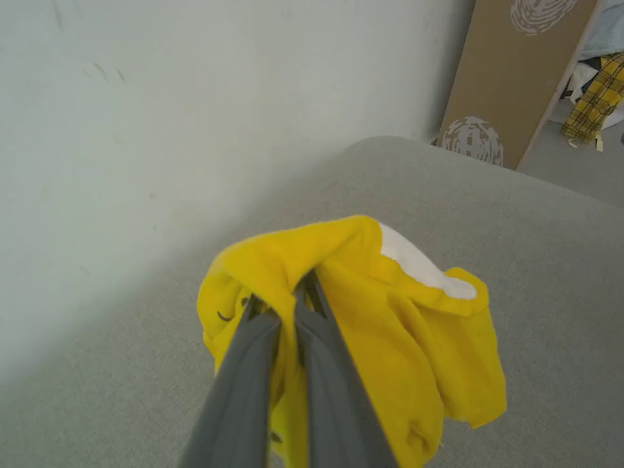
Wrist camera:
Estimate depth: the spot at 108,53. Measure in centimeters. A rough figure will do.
Seen from the camera, the spot at 108,53 lies at a depth of 31 centimeters.
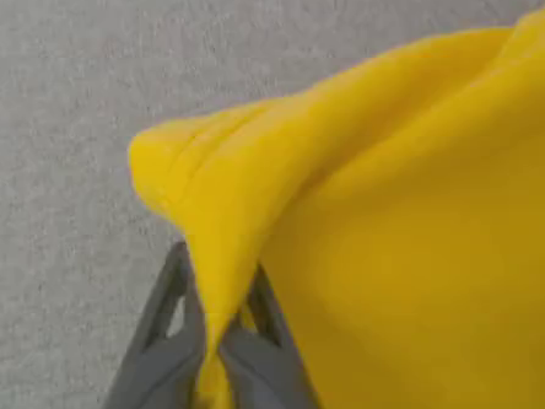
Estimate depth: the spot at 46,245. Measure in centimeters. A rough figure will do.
Seen from the camera, the spot at 46,245 lies at a depth of 19 centimeters.
